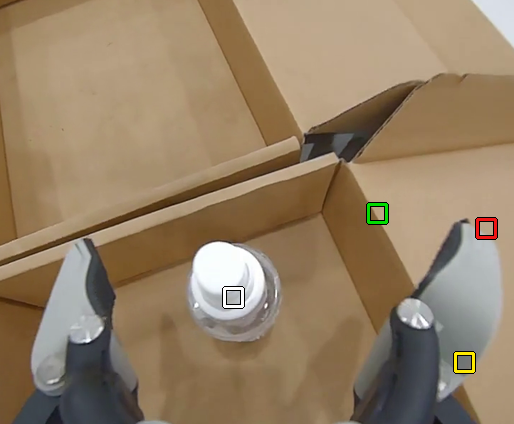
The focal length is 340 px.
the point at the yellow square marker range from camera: 0.079 m
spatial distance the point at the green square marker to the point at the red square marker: 0.078 m
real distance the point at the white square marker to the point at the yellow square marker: 0.064 m
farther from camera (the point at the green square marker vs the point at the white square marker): The point at the green square marker
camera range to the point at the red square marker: 0.195 m
